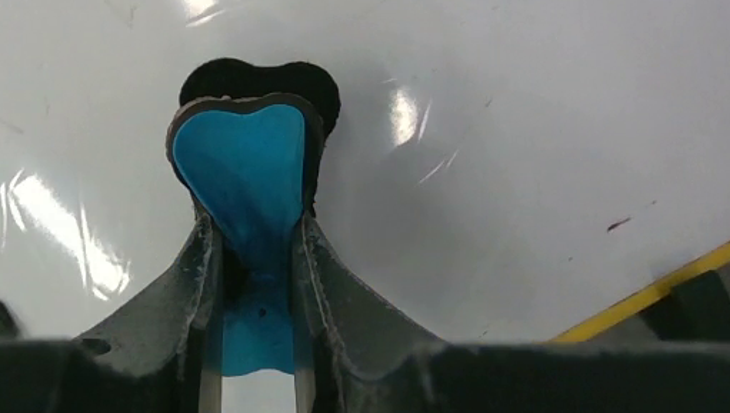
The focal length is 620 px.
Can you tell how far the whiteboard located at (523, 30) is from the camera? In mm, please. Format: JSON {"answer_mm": 175}
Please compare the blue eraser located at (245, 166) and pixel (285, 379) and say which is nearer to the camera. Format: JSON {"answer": "blue eraser located at (245, 166)"}
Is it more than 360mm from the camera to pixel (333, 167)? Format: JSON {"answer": false}
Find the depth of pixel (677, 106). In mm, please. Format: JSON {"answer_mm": 189}
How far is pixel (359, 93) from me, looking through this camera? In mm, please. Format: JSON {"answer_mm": 172}
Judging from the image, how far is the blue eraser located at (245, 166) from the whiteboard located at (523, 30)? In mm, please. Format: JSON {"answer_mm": 94}
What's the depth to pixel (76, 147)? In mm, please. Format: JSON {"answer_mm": 162}
